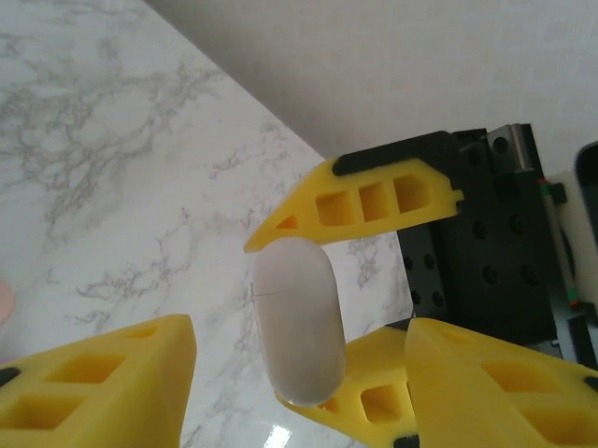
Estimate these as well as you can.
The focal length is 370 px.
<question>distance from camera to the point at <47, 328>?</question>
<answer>310 mm.</answer>
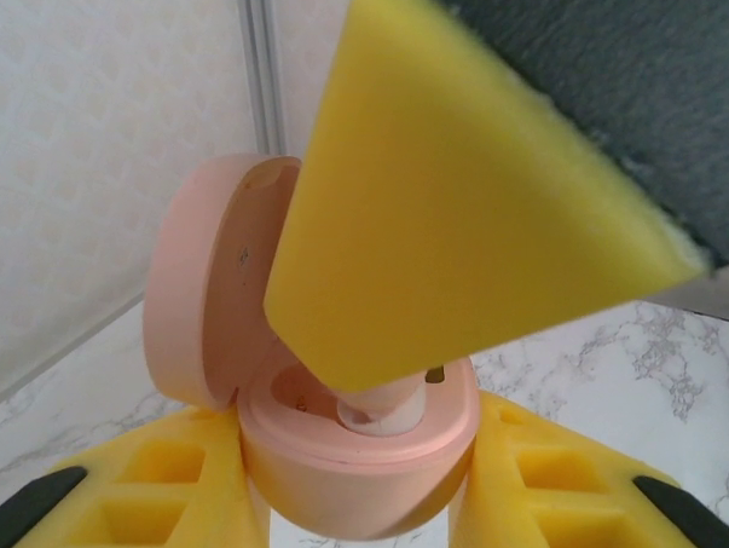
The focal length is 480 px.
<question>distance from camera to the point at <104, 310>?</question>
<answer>591 mm.</answer>
